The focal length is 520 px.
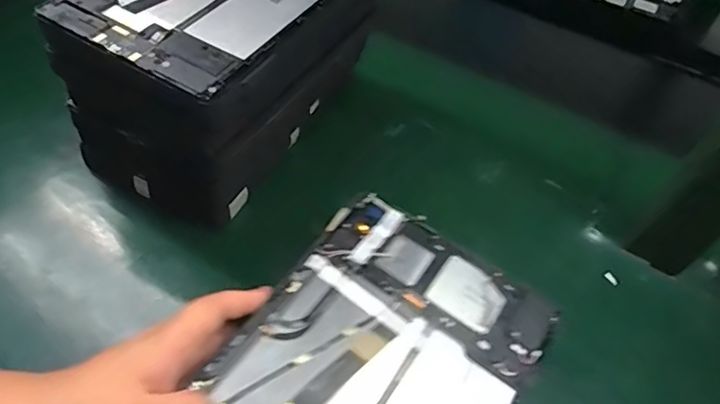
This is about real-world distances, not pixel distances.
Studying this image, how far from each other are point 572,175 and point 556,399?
0.210 metres

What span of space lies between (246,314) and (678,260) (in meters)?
0.328

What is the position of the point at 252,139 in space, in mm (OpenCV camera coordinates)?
(-79, -46, 374)

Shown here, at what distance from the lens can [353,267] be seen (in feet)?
1.131

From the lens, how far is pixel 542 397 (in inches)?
14.79

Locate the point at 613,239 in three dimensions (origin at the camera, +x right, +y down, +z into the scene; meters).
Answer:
(0.203, 0.028, 0.451)

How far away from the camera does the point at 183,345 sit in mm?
274

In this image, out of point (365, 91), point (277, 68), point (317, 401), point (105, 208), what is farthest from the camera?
point (365, 91)

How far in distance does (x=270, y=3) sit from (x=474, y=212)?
0.781ft

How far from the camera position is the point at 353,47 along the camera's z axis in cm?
47.1

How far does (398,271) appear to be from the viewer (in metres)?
0.349

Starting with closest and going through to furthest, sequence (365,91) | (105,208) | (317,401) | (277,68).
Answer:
(317,401)
(277,68)
(105,208)
(365,91)

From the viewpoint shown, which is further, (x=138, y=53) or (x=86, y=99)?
(x=86, y=99)

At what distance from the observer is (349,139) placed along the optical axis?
0.478 meters

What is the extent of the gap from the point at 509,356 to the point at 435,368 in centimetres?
4.5

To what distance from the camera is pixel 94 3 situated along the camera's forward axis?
0.322m

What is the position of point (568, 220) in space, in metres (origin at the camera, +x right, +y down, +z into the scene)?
(0.172, 0.014, 0.458)

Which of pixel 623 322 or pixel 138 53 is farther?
pixel 623 322

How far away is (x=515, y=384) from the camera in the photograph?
31.6cm

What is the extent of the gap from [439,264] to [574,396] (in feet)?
0.422

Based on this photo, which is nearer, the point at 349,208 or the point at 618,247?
the point at 349,208

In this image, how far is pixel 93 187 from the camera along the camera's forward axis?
0.422m

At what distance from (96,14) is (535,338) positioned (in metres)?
0.341
